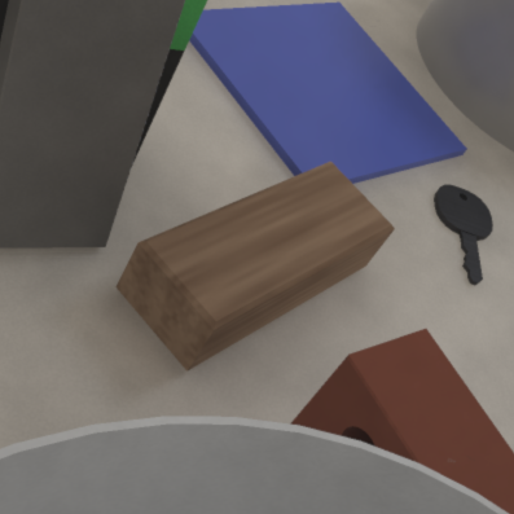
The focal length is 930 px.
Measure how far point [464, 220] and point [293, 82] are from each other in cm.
9.2

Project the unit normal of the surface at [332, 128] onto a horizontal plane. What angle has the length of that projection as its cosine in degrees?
90

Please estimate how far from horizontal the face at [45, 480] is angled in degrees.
90

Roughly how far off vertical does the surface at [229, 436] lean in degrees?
0

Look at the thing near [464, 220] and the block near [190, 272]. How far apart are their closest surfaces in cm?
4.8

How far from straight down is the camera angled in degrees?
47

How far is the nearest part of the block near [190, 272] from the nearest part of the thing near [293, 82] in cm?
0.6

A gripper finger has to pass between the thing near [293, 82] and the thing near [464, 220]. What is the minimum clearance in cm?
1.4

